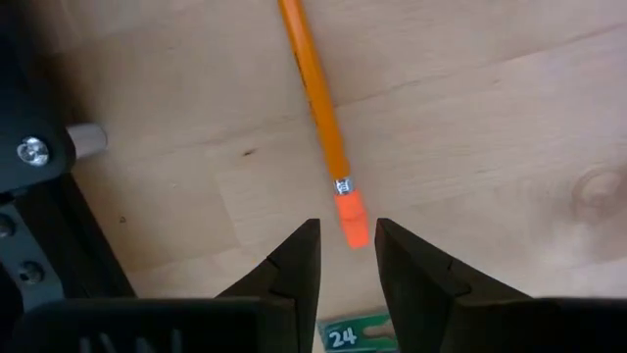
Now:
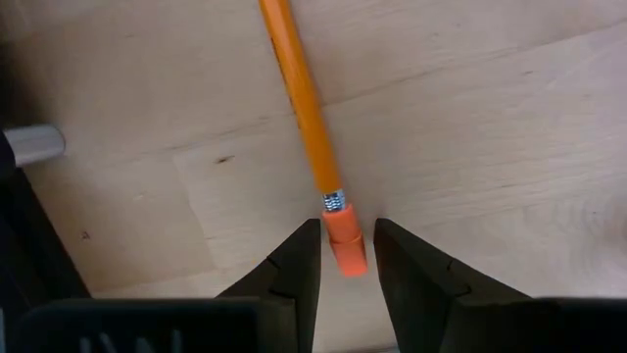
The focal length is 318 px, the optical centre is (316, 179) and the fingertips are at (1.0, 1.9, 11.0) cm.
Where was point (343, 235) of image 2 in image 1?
[350, 213]
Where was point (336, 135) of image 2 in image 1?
[345, 132]
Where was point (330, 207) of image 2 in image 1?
[341, 190]
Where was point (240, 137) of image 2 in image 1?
[263, 133]
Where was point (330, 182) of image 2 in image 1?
[341, 170]
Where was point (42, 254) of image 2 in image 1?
[86, 237]
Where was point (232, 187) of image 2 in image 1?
[256, 176]
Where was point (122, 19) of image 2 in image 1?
[164, 33]
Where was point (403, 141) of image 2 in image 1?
[400, 136]
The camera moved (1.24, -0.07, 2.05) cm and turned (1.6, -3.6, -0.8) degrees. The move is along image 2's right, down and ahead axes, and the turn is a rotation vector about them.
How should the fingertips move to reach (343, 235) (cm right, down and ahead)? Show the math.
In image 1: (350, 213)
Lens distortion: small
With the camera's turn undone = (350, 213) rotated by (-1.6, 3.6, 0.8) degrees = (370, 223)
Disparity in x = 370 - 343 = 27 px
Pixels from centre = 370 - 316 = 54 px
Depth = (focal length * move right - pixels from centre * move ahead) / disparity = (318 * 1.24 - 54 * 2.05) / 27 = (394.32 - 110.7) / 27 = 283.62 / 27 = 10.5 cm
Right of the camera = (x - centre x) * depth / focal length = (343 - 316) * 10.5 / 318 = 0.9 cm
Down from the camera = (y - centre y) * depth / focal length = (235 - 179) * 10.5 / 318 = 1.8 cm
Offset = (right, down, depth) - fingertips = (0.9, 1.8, 10.5) - (1.0, 1.9, 11.0) = (-0.1, -0.1, -0.5) cm
Between the fingers? yes
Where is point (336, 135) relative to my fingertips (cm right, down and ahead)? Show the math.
In image 1: (345, 132)
Lens distortion: small
With the camera's turn undone = (345, 132) rotated by (-1.6, 3.6, 0.8) degrees = (366, 141)
Disparity in x = 366 - 336 = 30 px
Pixels from centre = 366 - 316 = 50 px
Depth = (focal length * move right - pixels from centre * move ahead) / disparity = (318 * 1.24 - 50 * 2.05) / 30 = (394.32 - 102.5) / 30 = 291.82 / 30 = 9.7 cm
Right of the camera = (x - centre x) * depth / focal length = (336 - 316) * 9.7 / 318 = 0.6 cm
Down from the camera = (y - centre y) * depth / focal length = (135 - 179) * 9.7 / 318 = -1.3 cm
Offset = (right, down, depth) - fingertips = (0.6, -1.3, 9.7) - (1.0, 1.9, 11.0) = (-0.4, -3.2, -1.3) cm
Between the fingers? no
